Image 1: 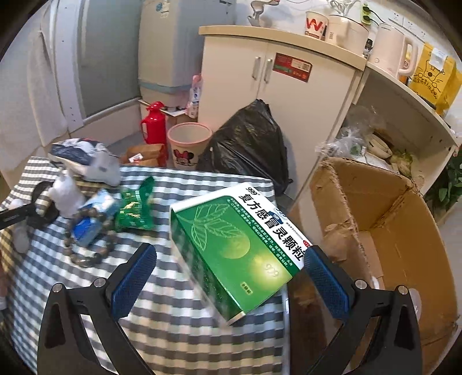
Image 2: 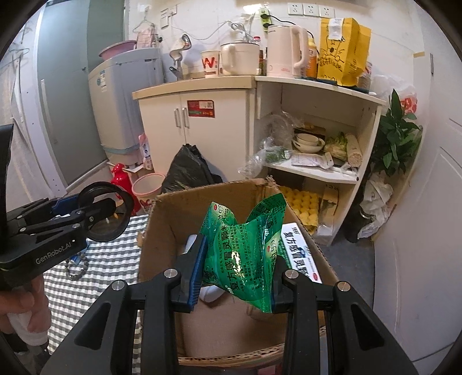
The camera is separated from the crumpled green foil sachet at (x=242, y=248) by 9.4 cm.
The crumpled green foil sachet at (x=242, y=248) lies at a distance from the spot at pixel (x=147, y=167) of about 120.3 cm.
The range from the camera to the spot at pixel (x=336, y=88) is 43.3 cm.
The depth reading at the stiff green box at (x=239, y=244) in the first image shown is 11.6 cm.
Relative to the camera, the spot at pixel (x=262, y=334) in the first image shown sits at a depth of 12.3 cm.
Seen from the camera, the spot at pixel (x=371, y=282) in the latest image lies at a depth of 65.6 cm.
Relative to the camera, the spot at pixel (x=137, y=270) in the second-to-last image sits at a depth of 8.1 cm.
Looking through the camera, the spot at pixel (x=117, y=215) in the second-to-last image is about 17.6 cm away.
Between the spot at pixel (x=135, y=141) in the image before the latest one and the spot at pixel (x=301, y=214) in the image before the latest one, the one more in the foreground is the spot at pixel (x=301, y=214) in the image before the latest one.
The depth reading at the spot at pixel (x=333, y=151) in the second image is 69.9 cm.
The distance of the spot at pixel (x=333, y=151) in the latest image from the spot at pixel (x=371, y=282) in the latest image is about 74.4 cm.
